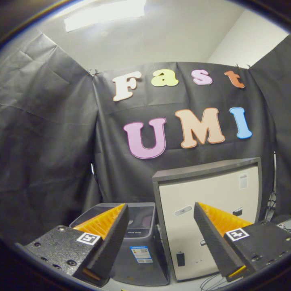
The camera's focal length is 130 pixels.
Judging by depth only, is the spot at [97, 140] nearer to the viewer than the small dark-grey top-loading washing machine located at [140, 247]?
Nope
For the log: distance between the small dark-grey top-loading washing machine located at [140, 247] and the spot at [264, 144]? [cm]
Around 107.1 cm.
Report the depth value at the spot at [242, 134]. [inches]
29.2 in or so.
